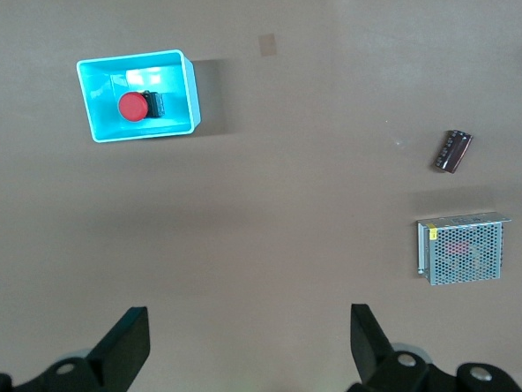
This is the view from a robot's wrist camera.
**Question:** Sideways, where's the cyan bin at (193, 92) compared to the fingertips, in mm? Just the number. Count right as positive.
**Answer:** -104

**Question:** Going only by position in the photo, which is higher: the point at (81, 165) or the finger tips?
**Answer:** The point at (81, 165).

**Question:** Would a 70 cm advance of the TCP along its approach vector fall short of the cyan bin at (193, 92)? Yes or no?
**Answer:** No.

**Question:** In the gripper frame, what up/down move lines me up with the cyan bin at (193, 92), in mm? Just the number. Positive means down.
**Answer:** -164

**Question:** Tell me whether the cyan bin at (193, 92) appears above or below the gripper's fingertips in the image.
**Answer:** Above.

